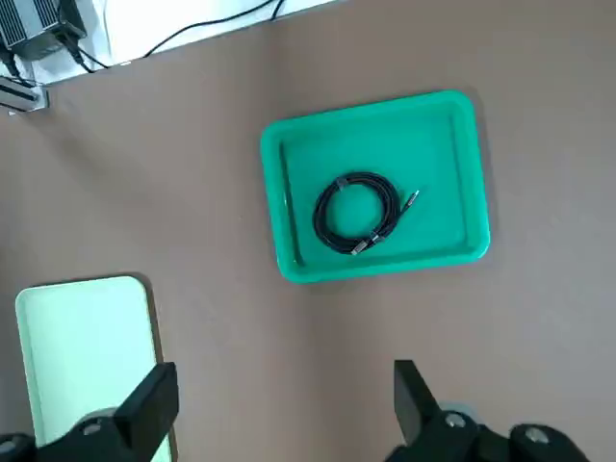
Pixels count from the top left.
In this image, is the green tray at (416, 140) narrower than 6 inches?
no
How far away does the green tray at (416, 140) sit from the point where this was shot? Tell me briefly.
23.4 inches from the camera.
